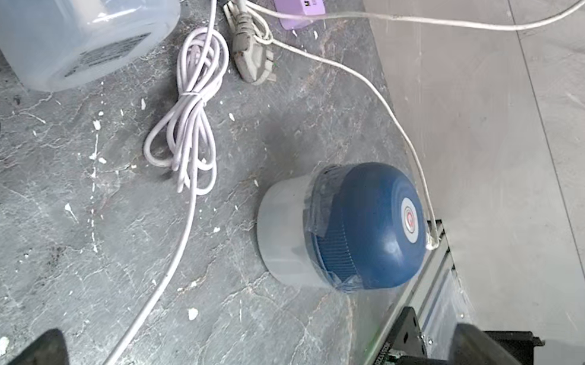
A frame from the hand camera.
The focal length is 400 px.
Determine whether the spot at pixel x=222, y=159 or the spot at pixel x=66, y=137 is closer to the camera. The spot at pixel x=66, y=137 is in front.
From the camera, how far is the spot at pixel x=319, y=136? That's 43.2 centimeters.
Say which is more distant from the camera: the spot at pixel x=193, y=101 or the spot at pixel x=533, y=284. The spot at pixel x=533, y=284, by depth.
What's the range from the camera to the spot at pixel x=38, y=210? The spot at pixel x=38, y=210 sits about 19.7 centimeters away.
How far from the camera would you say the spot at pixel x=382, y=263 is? 27.6 centimeters, roughly.
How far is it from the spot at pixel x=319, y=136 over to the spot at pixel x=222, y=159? Best guess: 15.1 centimeters.
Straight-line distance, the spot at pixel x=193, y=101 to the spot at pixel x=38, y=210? Roughly 11.3 centimeters.
